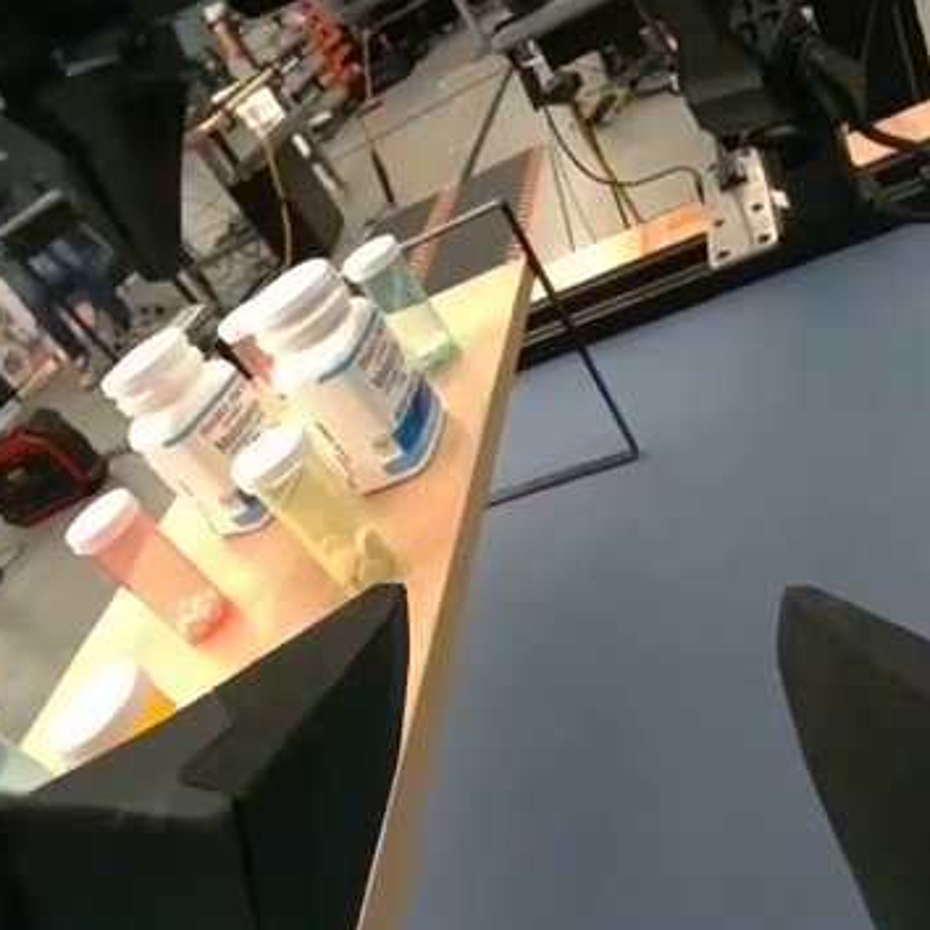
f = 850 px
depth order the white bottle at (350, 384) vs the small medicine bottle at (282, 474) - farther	white bottle
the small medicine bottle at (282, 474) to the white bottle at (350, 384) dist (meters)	0.06
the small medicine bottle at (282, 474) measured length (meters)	0.07
